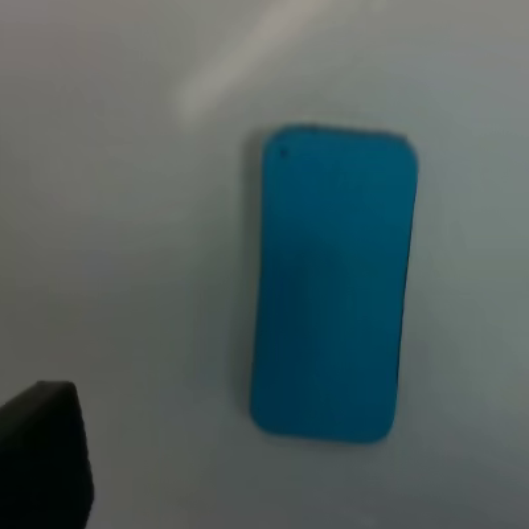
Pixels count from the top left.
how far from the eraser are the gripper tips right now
about 136 millimetres
